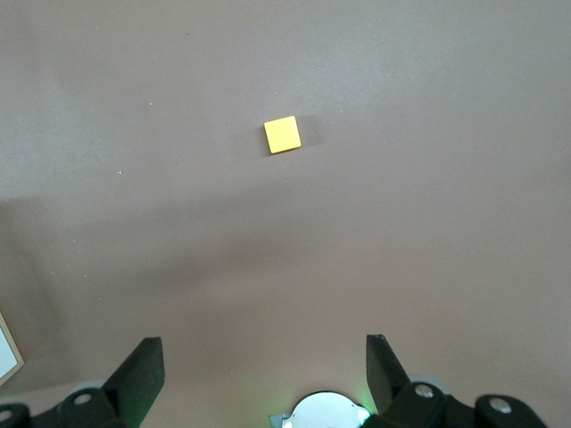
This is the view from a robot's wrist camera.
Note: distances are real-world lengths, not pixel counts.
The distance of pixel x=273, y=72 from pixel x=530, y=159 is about 472 millimetres.
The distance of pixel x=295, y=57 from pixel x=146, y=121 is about 277 millimetres.
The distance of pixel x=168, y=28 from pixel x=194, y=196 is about 281 millimetres.
